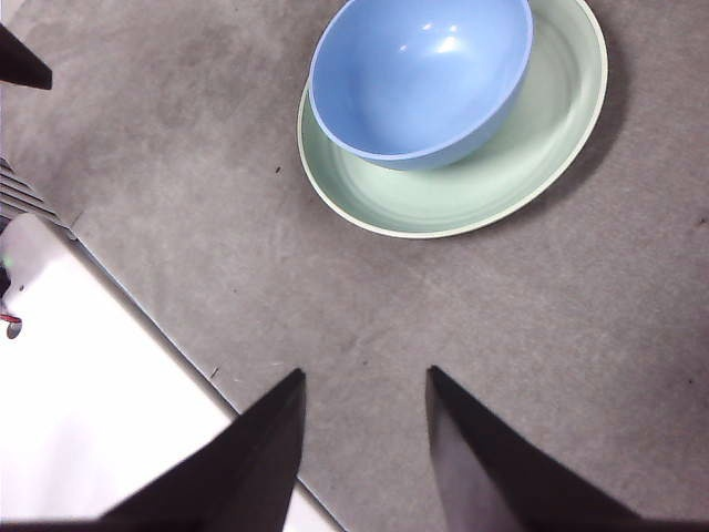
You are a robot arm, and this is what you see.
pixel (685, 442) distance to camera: 24 cm
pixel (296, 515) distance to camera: 30 cm
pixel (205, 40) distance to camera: 47 cm
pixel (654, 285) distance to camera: 26 cm
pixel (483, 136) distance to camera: 29 cm
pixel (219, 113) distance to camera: 43 cm
